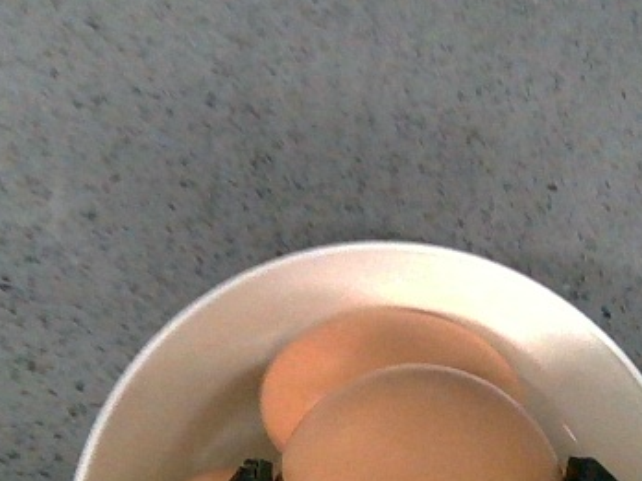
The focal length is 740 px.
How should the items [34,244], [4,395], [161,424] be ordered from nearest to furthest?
[161,424] < [4,395] < [34,244]

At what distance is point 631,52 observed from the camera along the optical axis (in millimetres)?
248

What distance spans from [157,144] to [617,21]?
0.159m

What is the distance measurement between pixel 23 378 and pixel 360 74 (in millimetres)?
136

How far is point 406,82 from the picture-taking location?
0.240 meters

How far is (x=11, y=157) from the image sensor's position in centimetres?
22.4

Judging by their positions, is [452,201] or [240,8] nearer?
[452,201]

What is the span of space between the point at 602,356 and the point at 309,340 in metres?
0.060

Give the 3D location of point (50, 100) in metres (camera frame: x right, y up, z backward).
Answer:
(-0.083, 0.043, -0.235)

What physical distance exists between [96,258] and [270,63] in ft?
0.280

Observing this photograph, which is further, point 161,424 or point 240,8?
point 240,8

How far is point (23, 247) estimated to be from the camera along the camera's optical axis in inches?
8.21

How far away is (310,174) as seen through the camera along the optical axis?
8.72 inches

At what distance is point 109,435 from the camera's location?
0.445 ft

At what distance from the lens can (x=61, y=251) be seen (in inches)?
8.18

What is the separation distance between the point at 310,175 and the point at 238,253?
0.108 feet

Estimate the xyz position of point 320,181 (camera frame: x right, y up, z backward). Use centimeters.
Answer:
(0.0, 1.7, -22.0)

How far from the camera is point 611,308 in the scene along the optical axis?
20.0cm

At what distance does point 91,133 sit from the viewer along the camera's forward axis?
22.9 cm

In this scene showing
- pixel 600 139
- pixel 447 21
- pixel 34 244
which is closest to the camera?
pixel 34 244

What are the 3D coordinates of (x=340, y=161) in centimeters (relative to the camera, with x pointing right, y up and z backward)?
(0.6, 2.3, -22.4)

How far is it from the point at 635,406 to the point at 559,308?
0.024 metres
